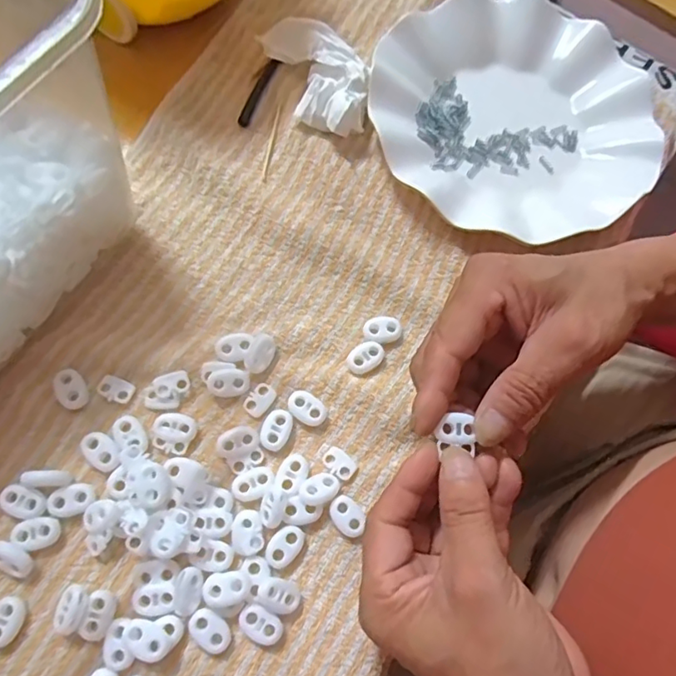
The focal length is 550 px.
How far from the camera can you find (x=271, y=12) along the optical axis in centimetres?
40.3

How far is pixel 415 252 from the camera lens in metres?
0.344

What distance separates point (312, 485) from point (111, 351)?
13.4 cm

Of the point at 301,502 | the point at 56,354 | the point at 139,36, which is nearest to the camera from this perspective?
the point at 301,502

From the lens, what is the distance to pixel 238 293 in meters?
0.328

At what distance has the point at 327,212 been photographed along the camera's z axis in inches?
13.71

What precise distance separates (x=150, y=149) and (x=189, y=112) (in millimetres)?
35

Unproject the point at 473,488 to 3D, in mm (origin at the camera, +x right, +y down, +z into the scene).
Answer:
(60, 66, 238)

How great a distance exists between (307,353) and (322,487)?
0.252 feet

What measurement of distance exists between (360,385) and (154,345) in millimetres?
117

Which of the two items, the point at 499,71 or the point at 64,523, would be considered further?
the point at 499,71

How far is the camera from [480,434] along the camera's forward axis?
25.2 centimetres

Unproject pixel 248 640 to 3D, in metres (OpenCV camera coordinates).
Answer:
(-0.043, 0.147, 0.262)

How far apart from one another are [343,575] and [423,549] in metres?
0.045

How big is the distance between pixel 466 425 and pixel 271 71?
268 mm

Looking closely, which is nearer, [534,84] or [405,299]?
[405,299]

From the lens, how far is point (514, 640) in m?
0.199

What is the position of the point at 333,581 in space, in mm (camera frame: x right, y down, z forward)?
(-2, 125, 275)

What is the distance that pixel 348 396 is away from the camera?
30.6 centimetres

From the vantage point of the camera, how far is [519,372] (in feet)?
0.826

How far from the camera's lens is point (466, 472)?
0.800 feet

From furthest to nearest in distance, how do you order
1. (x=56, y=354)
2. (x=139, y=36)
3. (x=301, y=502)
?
(x=139, y=36) > (x=56, y=354) > (x=301, y=502)

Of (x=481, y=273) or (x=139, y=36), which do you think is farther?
(x=139, y=36)
